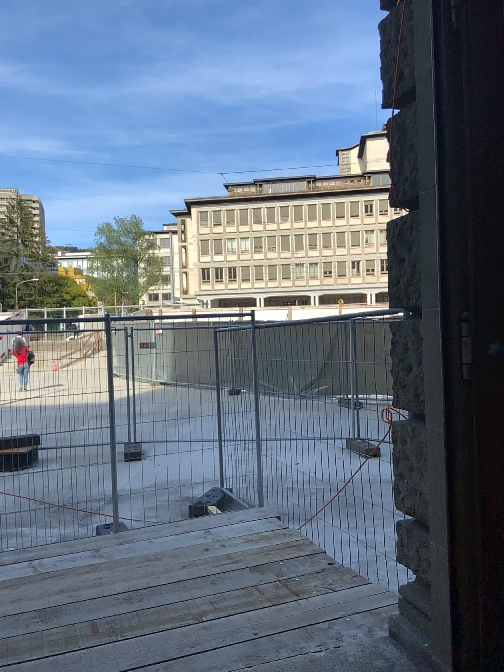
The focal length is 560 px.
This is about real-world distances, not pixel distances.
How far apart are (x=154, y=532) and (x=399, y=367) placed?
8.93ft

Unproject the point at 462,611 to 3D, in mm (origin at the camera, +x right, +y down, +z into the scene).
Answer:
(743, 996, 1973)

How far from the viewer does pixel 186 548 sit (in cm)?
408

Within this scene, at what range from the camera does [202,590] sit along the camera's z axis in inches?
134

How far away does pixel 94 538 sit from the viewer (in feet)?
14.6

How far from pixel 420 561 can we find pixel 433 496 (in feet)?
1.23

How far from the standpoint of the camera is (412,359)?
8.83 ft

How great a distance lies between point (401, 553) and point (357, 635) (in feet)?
1.54

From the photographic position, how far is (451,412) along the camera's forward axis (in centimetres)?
200

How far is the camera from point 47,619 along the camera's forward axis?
3123 mm

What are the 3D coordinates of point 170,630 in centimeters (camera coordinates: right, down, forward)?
(-42, 159, 296)

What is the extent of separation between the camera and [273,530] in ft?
14.4

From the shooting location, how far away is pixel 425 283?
2447 mm

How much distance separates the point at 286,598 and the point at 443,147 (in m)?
2.60

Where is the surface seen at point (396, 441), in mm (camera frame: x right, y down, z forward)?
(742, 573, 2861)

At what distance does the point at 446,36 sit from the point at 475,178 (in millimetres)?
523

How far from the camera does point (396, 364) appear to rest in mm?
2854
